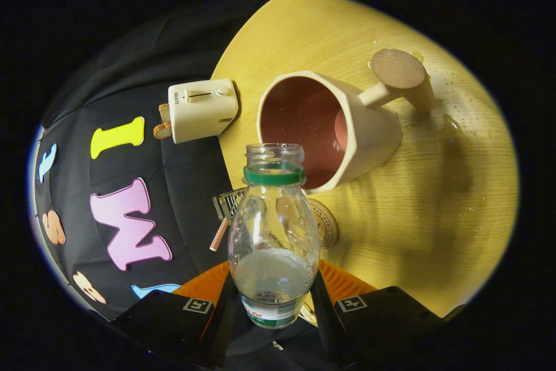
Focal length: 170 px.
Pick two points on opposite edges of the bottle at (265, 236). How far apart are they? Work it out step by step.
True size ≈ 5.3 cm
Edge pixels: (229, 236), (318, 236)
Apparent size = 318 - 229 = 89 px
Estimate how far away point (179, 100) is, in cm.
25.8
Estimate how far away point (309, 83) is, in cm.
9.3
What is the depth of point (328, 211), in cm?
23.6
